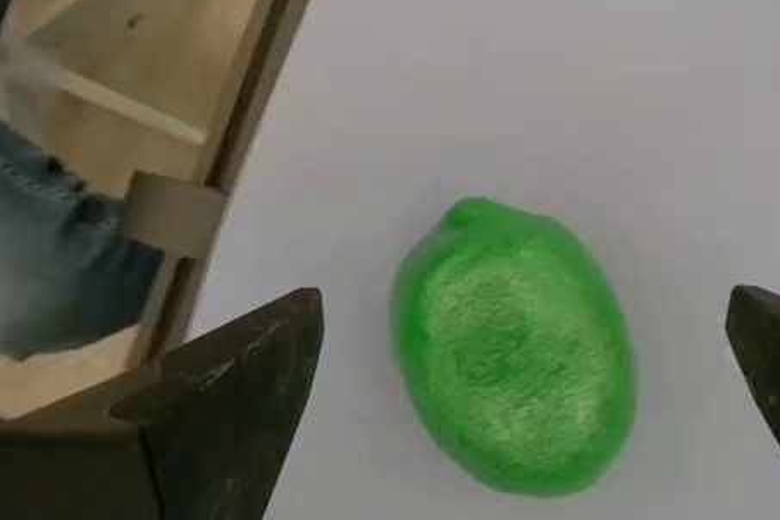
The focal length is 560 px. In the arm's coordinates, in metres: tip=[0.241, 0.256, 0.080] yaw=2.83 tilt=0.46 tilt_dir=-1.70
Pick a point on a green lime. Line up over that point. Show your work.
Green lime: pixel (510, 350)
Going straight down, the gripper lands at: (523, 296)
Gap right in the picture ≈ -0.004 m
Gap up in the picture ≈ -0.014 m
Picture right, in the arm's axes = (cos(yaw), sin(yaw)) = (cos(2.83), sin(2.83)) = (-0.952, 0.307)
Picture up, in the arm's axes = (-sin(yaw), cos(yaw)) = (-0.307, -0.952)
Move = gap right × picture right + gap up × picture up = -0.004 × (-0.952, 0.307) + (-0.014) × (-0.307, -0.952) = (0.008, 0.012) m
Goal = tip + move = (0.241, 0.256) + (0.008, 0.012) = (0.249, 0.268) m
Length of the move = √(0.008² + 0.012²) = 0.014 m
Lined up before moving (within 0.02 m)? 0.014 < 0.02, so yes
